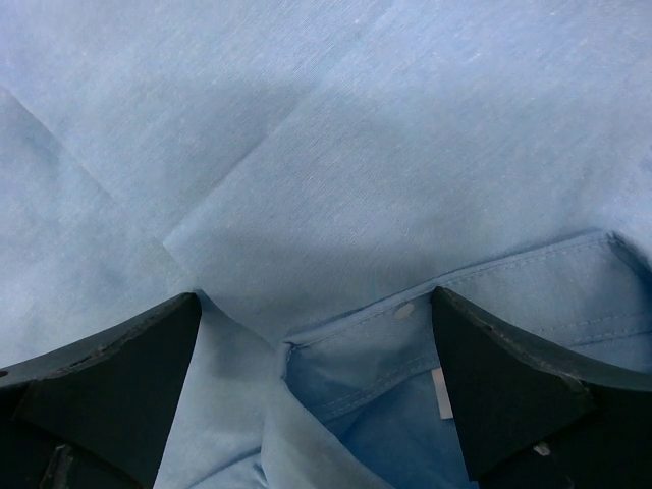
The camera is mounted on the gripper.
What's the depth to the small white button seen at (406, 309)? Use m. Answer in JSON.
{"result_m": 0.144}
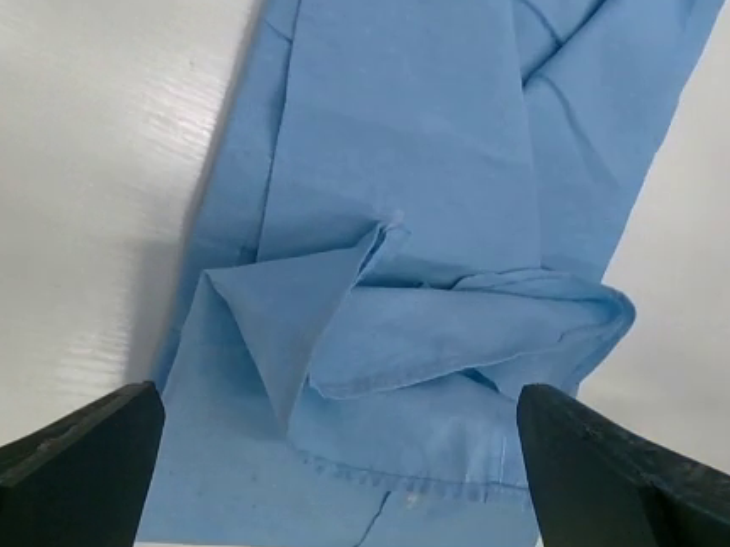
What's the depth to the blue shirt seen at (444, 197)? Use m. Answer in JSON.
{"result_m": 0.312}
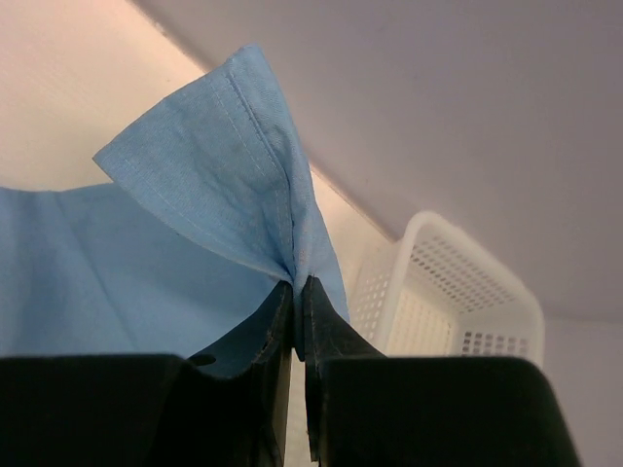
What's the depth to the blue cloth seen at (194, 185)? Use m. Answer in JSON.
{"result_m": 0.141}
